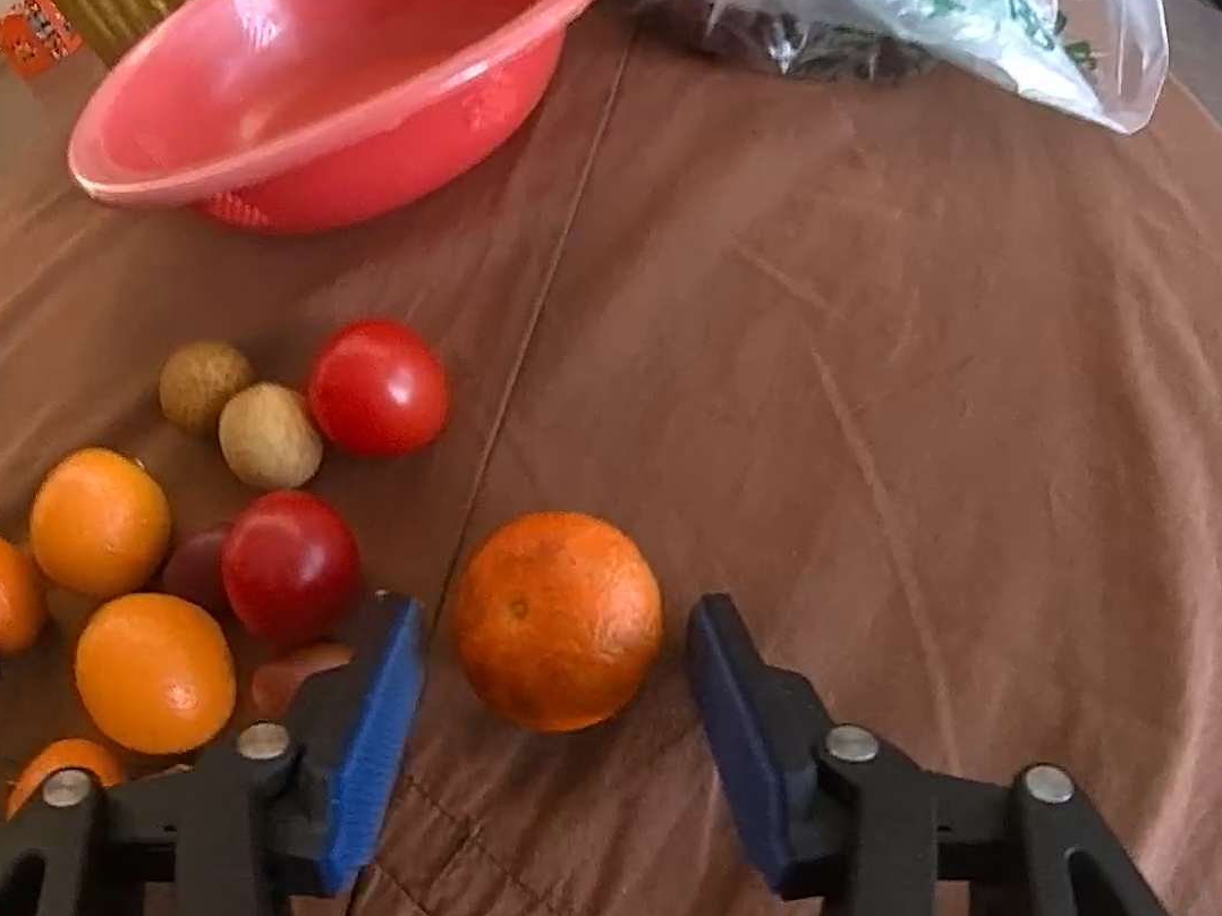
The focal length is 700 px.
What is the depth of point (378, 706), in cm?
8.8
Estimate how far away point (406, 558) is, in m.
0.147
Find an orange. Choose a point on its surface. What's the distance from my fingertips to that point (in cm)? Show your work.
Where the fingertips would meet: at (556, 626), depth ≈ 12.9 cm
Orange: at (558, 602), depth ≈ 10.7 cm
Forward = object depth - fingertip depth = 10.7 - 12.9 = -2.2 cm
Right of the fingertips ≈ 0.0 cm
Down from the fingertips ≈ -1.0 cm
Distance = √(forward² + right² + down²) = √((-2.2)² + 0.0² + (-1.0)²) = 2.4 cm
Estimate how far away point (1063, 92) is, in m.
0.164
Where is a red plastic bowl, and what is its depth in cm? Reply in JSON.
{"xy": [381, 50], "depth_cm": 25.5}
